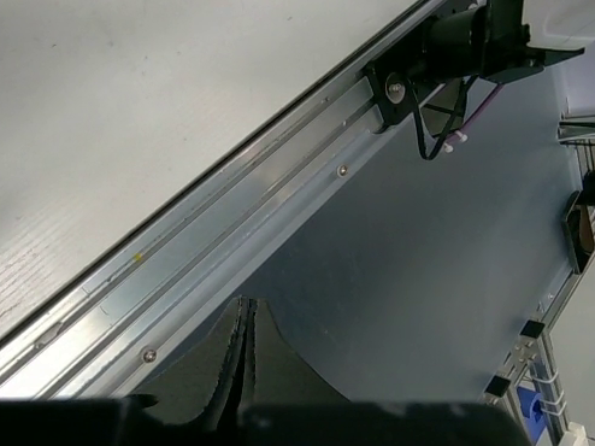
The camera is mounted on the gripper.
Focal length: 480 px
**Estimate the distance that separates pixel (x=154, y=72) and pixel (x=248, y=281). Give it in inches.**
Roughly 7.0 inches

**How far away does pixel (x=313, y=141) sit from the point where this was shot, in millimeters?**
Roughly 435 millimeters

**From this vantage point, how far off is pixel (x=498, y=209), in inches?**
Roughly 26.2 inches

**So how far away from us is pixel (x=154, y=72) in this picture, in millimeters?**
Roughly 331 millimeters

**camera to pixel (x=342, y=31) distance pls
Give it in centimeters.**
Roughly 44.6 centimeters

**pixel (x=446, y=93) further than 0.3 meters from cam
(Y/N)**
Y

